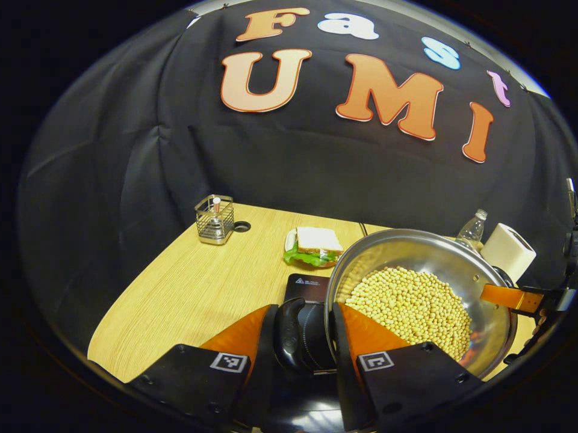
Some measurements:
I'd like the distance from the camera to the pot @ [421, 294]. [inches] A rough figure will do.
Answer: 6 inches.
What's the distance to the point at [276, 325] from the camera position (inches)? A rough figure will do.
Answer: 4 inches.
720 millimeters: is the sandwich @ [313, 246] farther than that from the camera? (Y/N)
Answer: N.
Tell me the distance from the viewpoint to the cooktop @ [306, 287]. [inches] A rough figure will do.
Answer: 12 inches.
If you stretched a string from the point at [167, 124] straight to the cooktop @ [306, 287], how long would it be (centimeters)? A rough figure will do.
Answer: 81 centimeters.
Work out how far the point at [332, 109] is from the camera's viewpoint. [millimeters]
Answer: 509 millimeters.
